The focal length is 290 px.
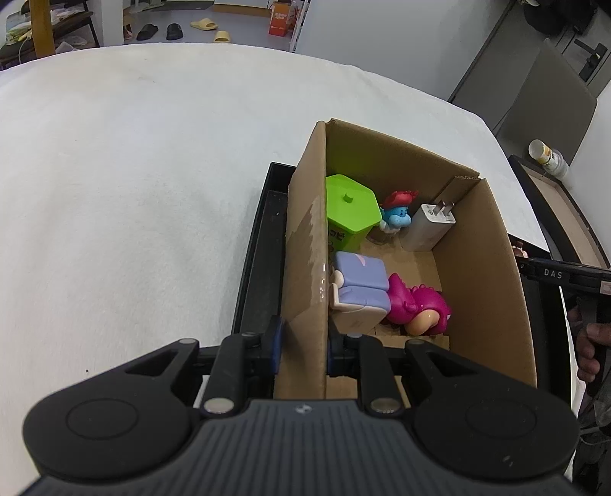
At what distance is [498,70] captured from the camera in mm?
922

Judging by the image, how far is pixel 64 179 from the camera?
0.215 m

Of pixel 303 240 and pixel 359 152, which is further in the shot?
pixel 359 152

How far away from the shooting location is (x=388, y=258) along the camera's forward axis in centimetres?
24.7

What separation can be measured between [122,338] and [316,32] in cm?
154.0

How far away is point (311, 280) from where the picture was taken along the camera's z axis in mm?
133

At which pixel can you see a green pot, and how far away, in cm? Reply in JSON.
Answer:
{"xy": [353, 210], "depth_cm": 19.8}

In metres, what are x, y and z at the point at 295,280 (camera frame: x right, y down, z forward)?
(-0.004, 0.013, 0.158)

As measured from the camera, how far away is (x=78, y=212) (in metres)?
0.204

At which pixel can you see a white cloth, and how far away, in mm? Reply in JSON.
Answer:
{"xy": [133, 190], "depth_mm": 230}

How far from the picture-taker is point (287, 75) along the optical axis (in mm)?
399

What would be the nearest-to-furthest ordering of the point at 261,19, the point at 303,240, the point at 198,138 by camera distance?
1. the point at 303,240
2. the point at 198,138
3. the point at 261,19

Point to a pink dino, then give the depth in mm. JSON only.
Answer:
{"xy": [416, 309], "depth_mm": 195}

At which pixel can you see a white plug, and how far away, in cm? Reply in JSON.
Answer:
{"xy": [429, 226], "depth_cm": 22.7}

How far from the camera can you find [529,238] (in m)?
0.357

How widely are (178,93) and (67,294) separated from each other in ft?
0.977

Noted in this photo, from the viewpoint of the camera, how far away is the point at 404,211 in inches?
8.90

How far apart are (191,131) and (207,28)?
1868 mm

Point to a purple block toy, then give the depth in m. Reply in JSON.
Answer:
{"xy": [359, 289], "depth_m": 0.177}

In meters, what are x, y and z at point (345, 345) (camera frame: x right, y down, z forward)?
(0.016, 0.033, 0.102)

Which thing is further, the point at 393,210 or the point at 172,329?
the point at 393,210

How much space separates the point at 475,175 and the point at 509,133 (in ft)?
2.039

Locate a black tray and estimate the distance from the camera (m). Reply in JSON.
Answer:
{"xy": [264, 228], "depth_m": 0.237}
